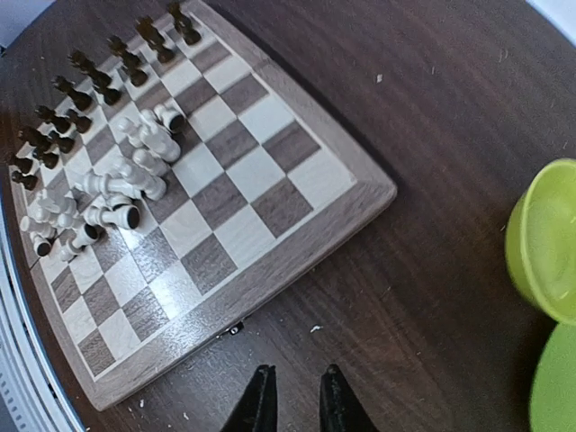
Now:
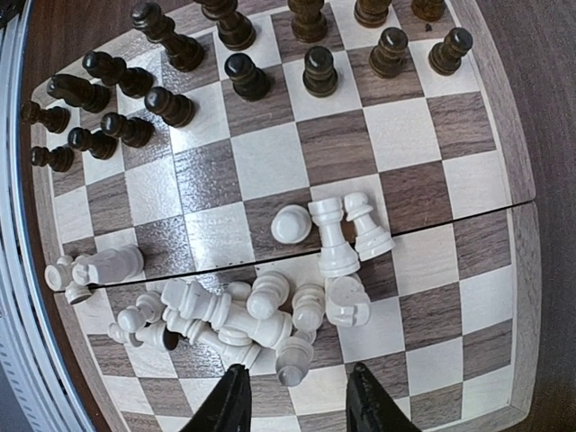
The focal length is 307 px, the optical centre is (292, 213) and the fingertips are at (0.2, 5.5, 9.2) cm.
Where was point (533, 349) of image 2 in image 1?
[337, 131]
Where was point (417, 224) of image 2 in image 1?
[198, 104]
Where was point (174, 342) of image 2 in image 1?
[92, 233]
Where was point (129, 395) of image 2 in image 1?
[79, 319]
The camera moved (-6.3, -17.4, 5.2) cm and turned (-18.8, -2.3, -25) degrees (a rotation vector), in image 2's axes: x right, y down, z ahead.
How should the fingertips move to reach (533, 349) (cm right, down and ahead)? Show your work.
Match in image 1: (337, 131)
Lens distortion: too large to triangulate
Estimated depth ≈ 12.4 cm
Right of the camera ≈ 13.6 cm
Down from the camera ≈ 7.7 cm
From the fingertips = (right, down, depth) - fingertips = (13.6, 7.7, 12.4) - (0.2, 5.5, 9.2) = (13.4, 2.2, 3.2) cm
If I closed now, would that point be between the fingertips? no
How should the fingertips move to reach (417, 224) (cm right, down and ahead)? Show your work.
Match in image 1: (198, 104)
Lens distortion: too large to triangulate
Estimated depth ≈ 12.8 cm
Right of the camera ≈ 5.5 cm
Down from the camera ≈ 0.5 cm
From the fingertips = (right, down, depth) - fingertips = (5.5, 0.5, 12.8) - (0.2, 5.5, 9.2) = (5.3, -5.0, 3.6) cm
If I closed now, would that point be between the fingertips? no
